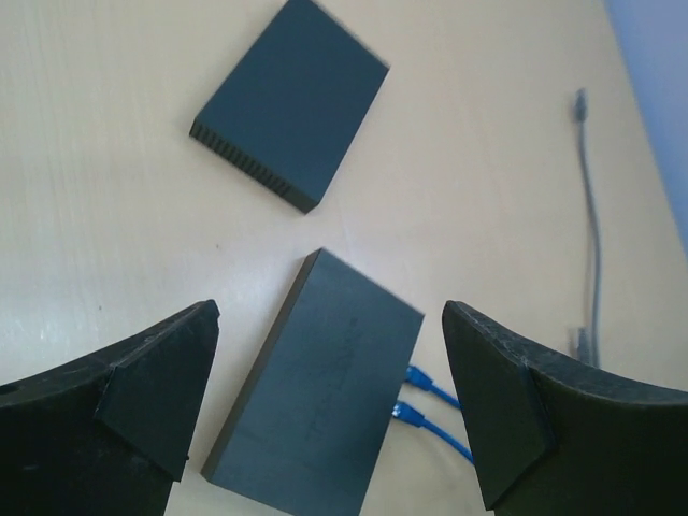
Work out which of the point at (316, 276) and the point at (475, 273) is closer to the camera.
the point at (316, 276)
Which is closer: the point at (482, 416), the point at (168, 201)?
the point at (482, 416)
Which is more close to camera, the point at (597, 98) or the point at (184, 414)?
the point at (184, 414)
